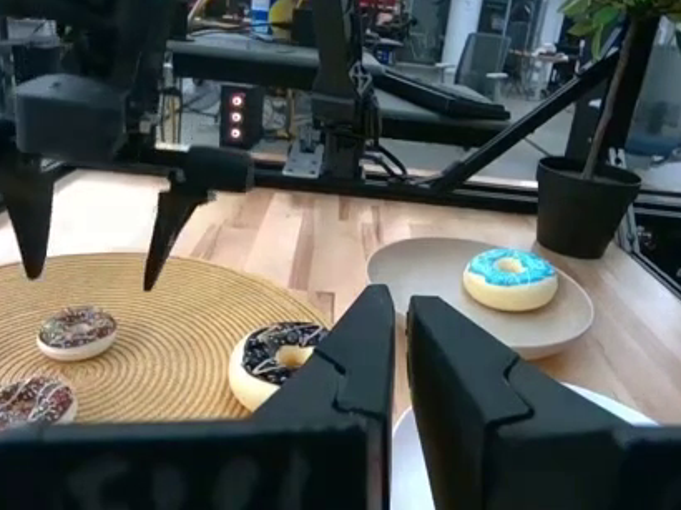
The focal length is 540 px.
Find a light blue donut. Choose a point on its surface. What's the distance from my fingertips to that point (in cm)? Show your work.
Where the fingertips would meet: pixel (406, 311), depth ≈ 11.0 cm
Light blue donut: pixel (538, 269), depth ≈ 50.1 cm
Ahead = object depth − fingertip depth = 50.1 − 11.0 = 39.1 cm
Right of the fingertips ≈ 16.0 cm
Down from the fingertips ≈ 3.0 cm
Straight-line distance = √(ahead² + right² + down²) = √(39.1² + 16.0² + 3.0²) = 42.4 cm
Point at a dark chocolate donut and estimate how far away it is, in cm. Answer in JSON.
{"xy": [294, 334], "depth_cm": 37.0}
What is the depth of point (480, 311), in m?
0.493
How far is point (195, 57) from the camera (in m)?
1.196
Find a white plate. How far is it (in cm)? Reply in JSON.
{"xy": [409, 480], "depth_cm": 31.1}
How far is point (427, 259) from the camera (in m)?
0.591
